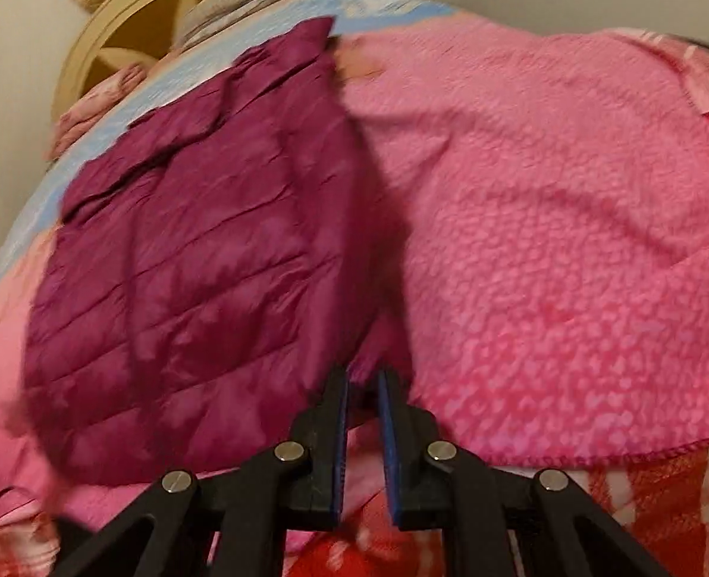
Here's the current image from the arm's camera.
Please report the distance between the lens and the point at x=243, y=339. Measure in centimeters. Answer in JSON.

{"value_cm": 19.2}

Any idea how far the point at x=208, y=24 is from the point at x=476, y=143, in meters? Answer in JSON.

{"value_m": 1.703}

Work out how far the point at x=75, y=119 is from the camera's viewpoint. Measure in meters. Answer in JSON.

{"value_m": 1.167}

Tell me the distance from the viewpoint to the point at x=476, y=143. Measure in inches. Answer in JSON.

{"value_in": 7.3}

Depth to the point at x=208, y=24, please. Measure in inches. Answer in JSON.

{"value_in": 48.9}

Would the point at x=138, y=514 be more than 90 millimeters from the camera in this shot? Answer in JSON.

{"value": false}

